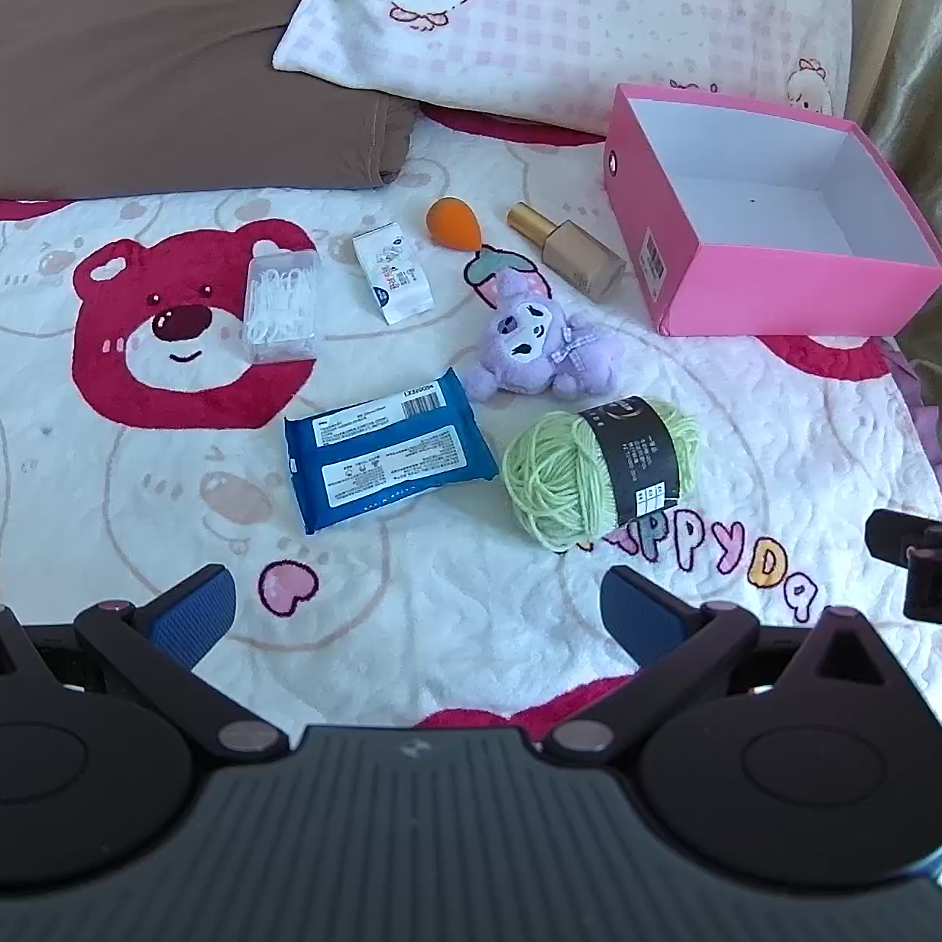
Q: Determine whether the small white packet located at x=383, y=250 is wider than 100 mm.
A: No
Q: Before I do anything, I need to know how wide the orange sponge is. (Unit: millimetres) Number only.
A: 42
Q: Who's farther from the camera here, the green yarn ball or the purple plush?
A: purple plush
